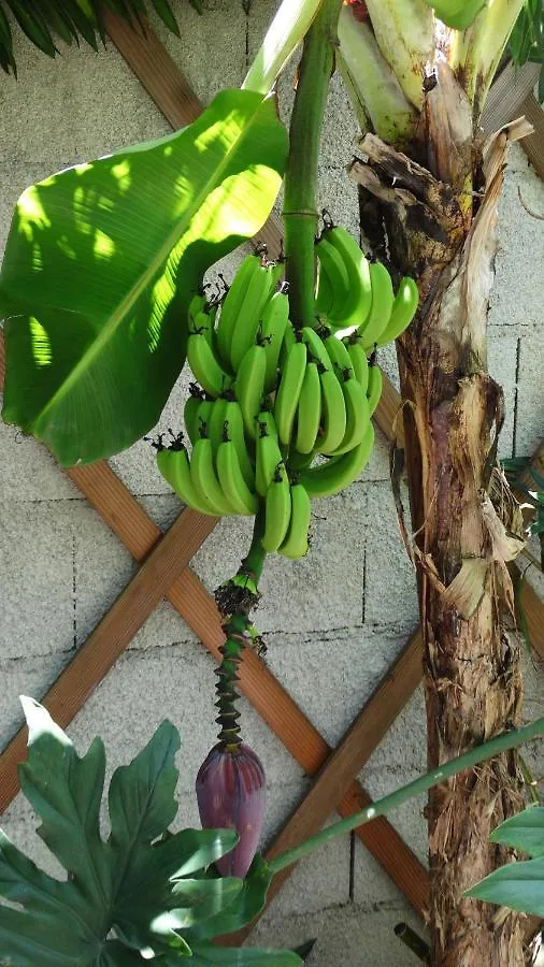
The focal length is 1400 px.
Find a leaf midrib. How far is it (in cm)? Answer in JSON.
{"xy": [142, 282], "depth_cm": 171.7}
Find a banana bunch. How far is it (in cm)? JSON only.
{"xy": [283, 392], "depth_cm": 170.1}
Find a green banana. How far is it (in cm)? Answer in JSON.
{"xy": [234, 305], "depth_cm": 176.6}
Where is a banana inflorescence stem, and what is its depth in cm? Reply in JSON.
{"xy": [237, 636], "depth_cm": 166.9}
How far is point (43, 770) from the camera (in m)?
1.763
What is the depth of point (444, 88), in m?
1.875
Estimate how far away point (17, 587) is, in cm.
259.7
